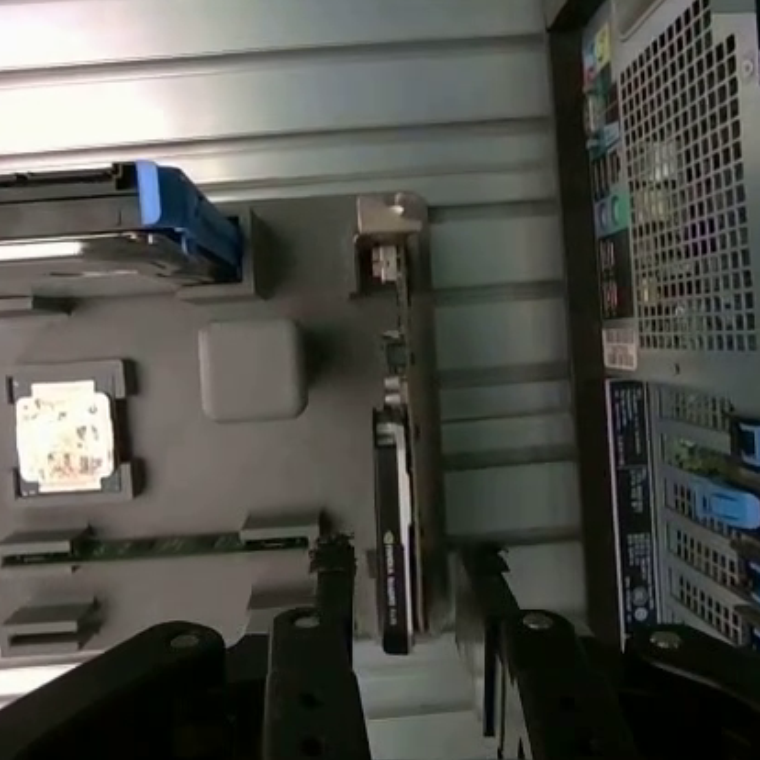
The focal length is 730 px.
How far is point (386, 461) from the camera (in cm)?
26.9
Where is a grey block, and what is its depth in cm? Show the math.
Pixel: (248, 358)
Edges: (200, 374), (304, 367)
Span in the image = √((304 − 200)² + (374 − 367)²) = 104 px
Physical span ≈ 2.9 cm
Distance = focal length × physical span ÷ span in the image = 730 × 2.9 ÷ 104 = 20.4 cm
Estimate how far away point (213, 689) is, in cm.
9.8
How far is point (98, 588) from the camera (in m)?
0.337
